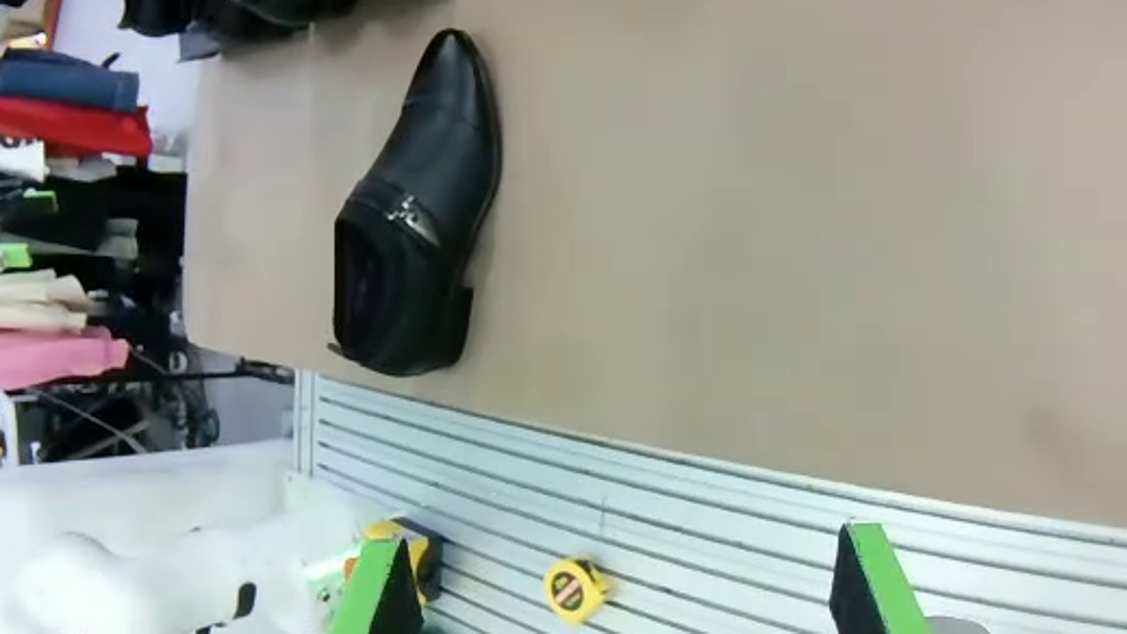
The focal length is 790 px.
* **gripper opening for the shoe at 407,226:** 10.1 centimetres
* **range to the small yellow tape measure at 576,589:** 71.3 centimetres
